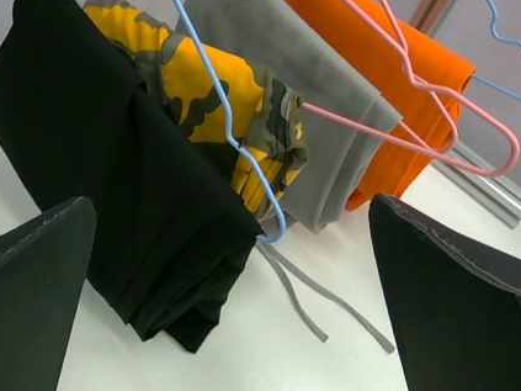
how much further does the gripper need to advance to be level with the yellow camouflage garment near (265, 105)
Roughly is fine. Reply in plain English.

Depth-wise, along the approach, the yellow camouflage garment near (265, 105) lies in front of the fingers by 17 centimetres.

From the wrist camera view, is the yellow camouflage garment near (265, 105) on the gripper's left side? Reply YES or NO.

NO

